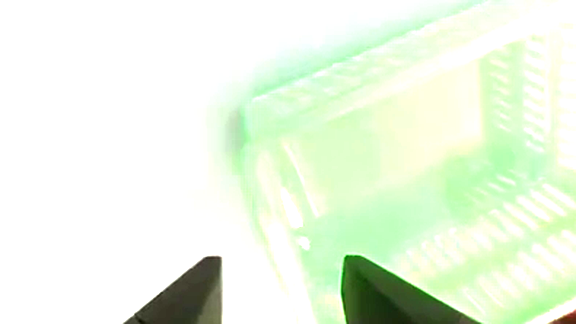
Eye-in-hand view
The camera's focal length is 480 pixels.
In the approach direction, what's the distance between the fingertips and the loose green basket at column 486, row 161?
9.4 centimeters

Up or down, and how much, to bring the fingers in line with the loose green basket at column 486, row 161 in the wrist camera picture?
up by 0.3 centimeters

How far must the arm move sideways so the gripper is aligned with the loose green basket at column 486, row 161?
right by 8.5 centimeters

